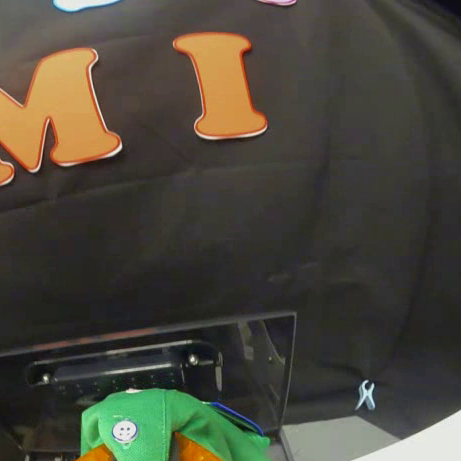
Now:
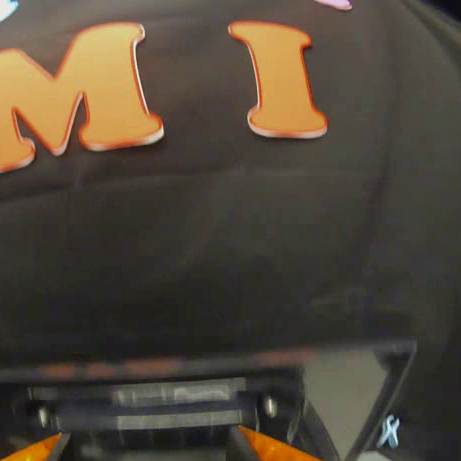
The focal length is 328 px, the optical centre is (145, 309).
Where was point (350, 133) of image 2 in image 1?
[290, 128]
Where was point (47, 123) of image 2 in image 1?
[21, 146]
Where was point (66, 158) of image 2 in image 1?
[41, 175]
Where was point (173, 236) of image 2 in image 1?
[139, 233]
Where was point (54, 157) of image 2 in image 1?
[31, 175]
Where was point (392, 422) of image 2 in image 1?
[367, 386]
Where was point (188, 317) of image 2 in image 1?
[161, 301]
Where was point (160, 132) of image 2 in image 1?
[119, 147]
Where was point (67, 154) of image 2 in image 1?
[42, 171]
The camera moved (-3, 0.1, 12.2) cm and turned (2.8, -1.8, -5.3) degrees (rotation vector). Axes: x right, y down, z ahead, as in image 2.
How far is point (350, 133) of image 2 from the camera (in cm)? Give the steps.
Same point in image 1: (290, 128)
Lens distortion: too large to triangulate
Depth by eye ≈ 47.6 cm
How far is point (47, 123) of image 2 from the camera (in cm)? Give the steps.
Same point in image 1: (21, 146)
Lens distortion: too large to triangulate
Depth by eye ≈ 53.9 cm
